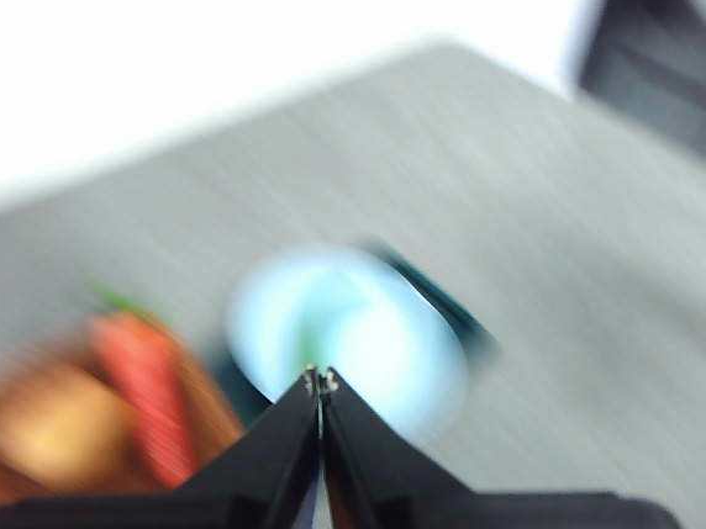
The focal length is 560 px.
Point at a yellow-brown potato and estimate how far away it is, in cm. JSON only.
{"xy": [62, 432], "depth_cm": 43.0}
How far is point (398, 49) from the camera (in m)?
0.971
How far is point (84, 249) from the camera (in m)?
0.632
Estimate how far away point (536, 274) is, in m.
0.652
